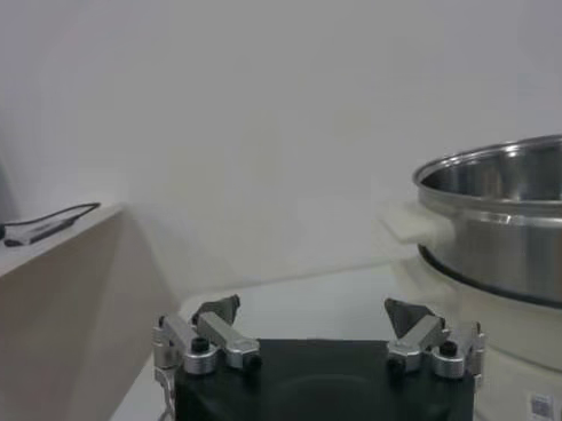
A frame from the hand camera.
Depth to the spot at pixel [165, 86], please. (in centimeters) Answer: The spot at pixel [165, 86] sits about 65 cm away.
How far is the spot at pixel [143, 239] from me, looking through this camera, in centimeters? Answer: Roughly 73 cm from the viewpoint.
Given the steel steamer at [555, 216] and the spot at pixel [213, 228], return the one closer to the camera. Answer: The steel steamer at [555, 216] is nearer.
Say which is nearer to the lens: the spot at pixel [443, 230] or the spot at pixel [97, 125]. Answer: The spot at pixel [443, 230].
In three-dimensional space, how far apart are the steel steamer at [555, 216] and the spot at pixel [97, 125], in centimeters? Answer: I'd say 69 cm.
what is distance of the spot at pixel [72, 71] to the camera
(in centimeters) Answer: 66 cm, roughly.
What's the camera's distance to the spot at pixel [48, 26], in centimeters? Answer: Around 64 cm.
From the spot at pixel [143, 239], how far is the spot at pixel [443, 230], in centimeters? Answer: Somewhere around 59 cm.
